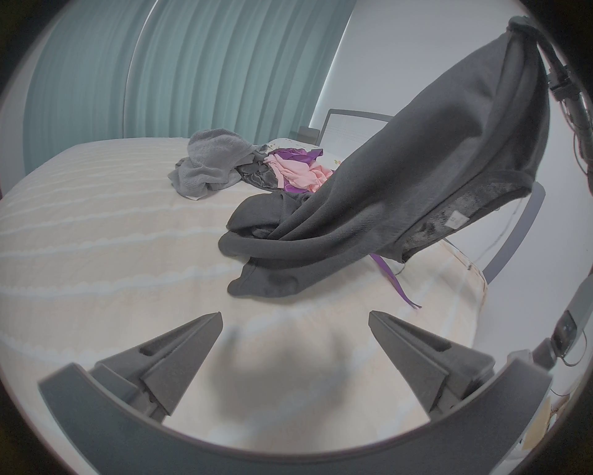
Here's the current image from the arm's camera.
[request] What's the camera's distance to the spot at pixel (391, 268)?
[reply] Close to 280 millimetres.
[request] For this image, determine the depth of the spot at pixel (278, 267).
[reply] It's roughly 164 millimetres from the lens.
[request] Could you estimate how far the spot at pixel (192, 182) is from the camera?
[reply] Estimated at 251 millimetres.
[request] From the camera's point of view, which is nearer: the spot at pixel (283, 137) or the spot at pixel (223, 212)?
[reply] The closer one is the spot at pixel (223, 212).
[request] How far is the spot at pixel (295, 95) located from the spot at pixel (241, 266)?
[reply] That's roughly 1707 millimetres.
